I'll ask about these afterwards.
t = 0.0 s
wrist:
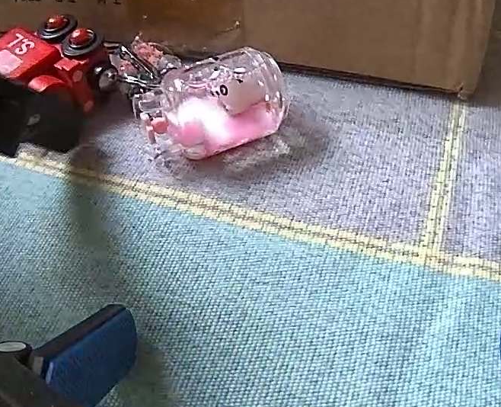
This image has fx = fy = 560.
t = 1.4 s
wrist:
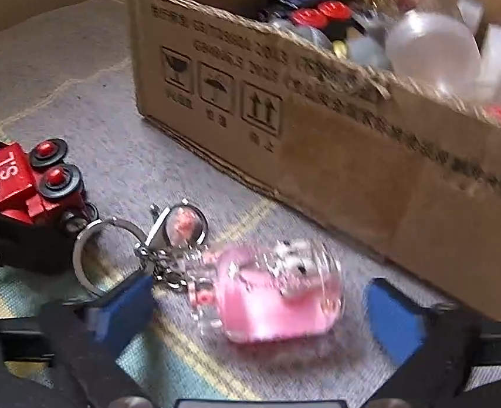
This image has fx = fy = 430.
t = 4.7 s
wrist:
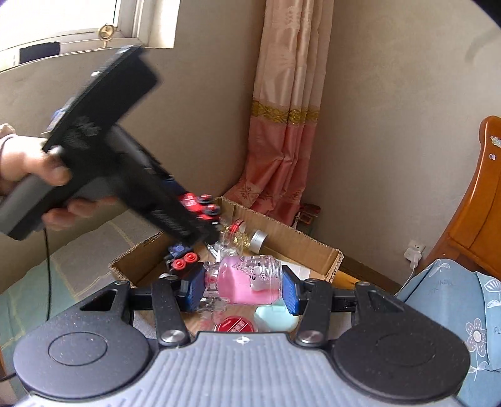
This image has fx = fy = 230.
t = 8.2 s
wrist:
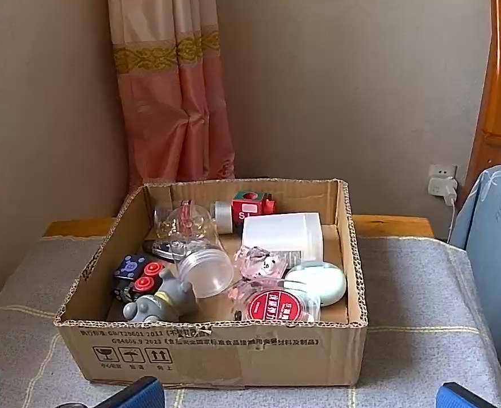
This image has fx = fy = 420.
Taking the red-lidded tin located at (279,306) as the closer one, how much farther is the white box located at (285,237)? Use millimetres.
Close to 75 mm.

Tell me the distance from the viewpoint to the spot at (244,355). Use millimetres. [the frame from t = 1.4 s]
I'd say 145 mm.

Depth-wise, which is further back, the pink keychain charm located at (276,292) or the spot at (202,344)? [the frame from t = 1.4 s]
It would be the spot at (202,344).

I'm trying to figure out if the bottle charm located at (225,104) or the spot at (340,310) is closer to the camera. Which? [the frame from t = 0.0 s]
I'd say the spot at (340,310).

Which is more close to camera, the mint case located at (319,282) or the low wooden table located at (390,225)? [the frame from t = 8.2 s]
Closer: the mint case

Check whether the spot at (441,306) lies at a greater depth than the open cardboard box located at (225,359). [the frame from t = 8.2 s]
Yes.

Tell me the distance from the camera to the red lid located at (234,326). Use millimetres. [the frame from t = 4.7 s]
About 248 mm from the camera.

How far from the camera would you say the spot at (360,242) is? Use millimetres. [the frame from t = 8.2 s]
Maybe 500 mm.

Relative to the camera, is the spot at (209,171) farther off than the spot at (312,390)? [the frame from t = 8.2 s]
Yes.

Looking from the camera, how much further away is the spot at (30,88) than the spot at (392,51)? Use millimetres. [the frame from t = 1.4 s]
The spot at (30,88) sits 57 mm further back.

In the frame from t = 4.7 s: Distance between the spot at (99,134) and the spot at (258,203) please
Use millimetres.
About 768 mm apart.

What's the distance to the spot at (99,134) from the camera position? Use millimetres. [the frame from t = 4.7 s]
107 mm or so.

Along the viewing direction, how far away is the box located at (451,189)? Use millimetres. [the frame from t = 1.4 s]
129 mm or so.

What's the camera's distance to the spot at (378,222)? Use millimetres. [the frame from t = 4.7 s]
Around 952 mm.

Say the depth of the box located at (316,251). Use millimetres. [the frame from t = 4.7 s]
Approximately 367 mm.

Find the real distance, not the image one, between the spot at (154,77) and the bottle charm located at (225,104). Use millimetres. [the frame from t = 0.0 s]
Straight line: 33 mm.

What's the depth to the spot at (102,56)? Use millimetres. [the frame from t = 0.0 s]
About 214 mm from the camera.

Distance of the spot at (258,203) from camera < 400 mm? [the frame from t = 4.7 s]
No.

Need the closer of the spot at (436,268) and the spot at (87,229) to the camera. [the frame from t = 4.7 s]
The nearer one is the spot at (87,229).

